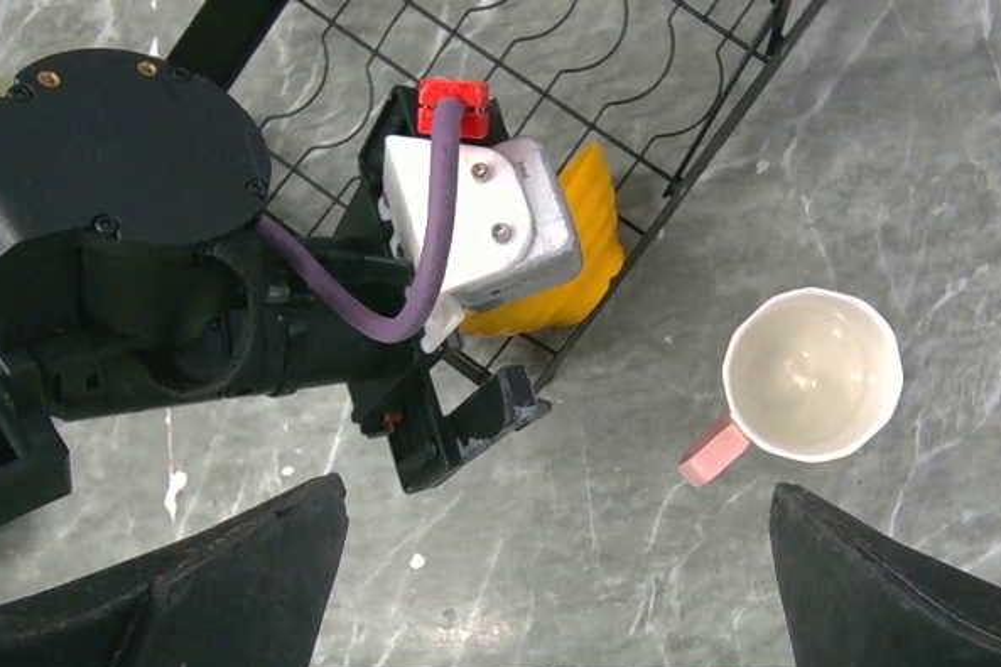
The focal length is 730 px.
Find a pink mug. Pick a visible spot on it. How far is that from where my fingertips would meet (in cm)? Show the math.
Where the fingertips would meet: pixel (552, 494), depth ≈ 14.9 cm
Pink mug: pixel (812, 375), depth ≈ 41.6 cm
Forward = object depth - fingertip depth = 41.6 - 14.9 = 26.7 cm
Right of the fingertips ≈ 13.8 cm
Down from the fingertips ≈ -3.4 cm
Distance = √(forward² + right² + down²) = √(26.7² + 13.8² + (-3.4)²) = 30.2 cm
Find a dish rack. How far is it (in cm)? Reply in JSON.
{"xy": [628, 75], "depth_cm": 44.9}
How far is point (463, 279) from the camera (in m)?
0.217
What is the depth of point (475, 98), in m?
0.212
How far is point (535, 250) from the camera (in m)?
0.217
